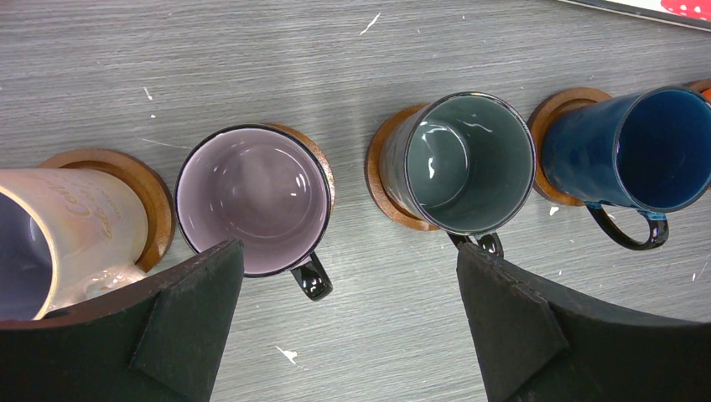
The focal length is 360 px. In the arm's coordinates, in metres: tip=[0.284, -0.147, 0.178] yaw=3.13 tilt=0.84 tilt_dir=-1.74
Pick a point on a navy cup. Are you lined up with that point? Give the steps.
Navy cup: at (625, 155)
Spot straight below the gripper: (331, 227)
Gap right in the picture ~ 0.273 m
Gap up in the picture ~ 0.051 m
Picture right, in the arm's axes = (cos(yaw), sin(yaw)) = (cos(3.13), sin(3.13)) = (-1.000, 0.012)
Picture up, in the arm's axes = (-sin(yaw), cos(yaw)) = (-0.012, -1.000)
Move = gap right * picture right + gap up * picture up = 0.273 * (-1.000, 0.012) + 0.051 * (-0.012, -1.000) = (-0.274, -0.048) m
Goal = tip + move = (0.284, -0.147) + (-0.274, -0.048) = (0.010, -0.195) m
Distance to move = sqrt((-0.274)**2 + (-0.048)**2) = 0.278 m
Lined up (within 0.02 m)? 0.278 >= 0.02, so no
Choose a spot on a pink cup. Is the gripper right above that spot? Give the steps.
Pink cup: at (252, 190)
Spot straight below the gripper: (331, 227)
Gap right in the picture ~ -0.054 m
Gap up in the picture ~ 0.020 m
Picture right, in the arm's axes = (cos(yaw), sin(yaw)) = (cos(3.13), sin(3.13)) = (-1.000, 0.012)
Picture up, in the arm's axes = (-sin(yaw), cos(yaw)) = (-0.012, -1.000)
Move = gap right * picture right + gap up * picture up = -0.054 * (-1.000, 0.012) + 0.020 * (-0.012, -1.000) = (0.054, -0.021) m
Goal = tip + move = (0.284, -0.147) + (0.054, -0.021) = (0.338, -0.168) m
Distance to move = sqrt(0.054**2 + (-0.021)**2) = 0.058 m
Lined up (within 0.02 m)? 0.058 >= 0.02, so no
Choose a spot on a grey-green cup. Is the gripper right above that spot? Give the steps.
Grey-green cup: at (458, 155)
Spot straight below the gripper: (331, 227)
Gap right in the picture ~ 0.118 m
Gap up in the picture ~ 0.050 m
Picture right, in the arm's axes = (cos(yaw), sin(yaw)) = (cos(3.13), sin(3.13)) = (-1.000, 0.012)
Picture up, in the arm's axes = (-sin(yaw), cos(yaw)) = (-0.012, -1.000)
Move = gap right * picture right + gap up * picture up = 0.118 * (-1.000, 0.012) + 0.050 * (-0.012, -1.000) = (-0.119, -0.049) m
Goal = tip + move = (0.284, -0.147) + (-0.119, -0.049) = (0.165, -0.196) m
Distance to move = sqrt((-0.119)**2 + (-0.049)**2) = 0.129 m
Lined up (within 0.02 m)? 0.129 >= 0.02, so no
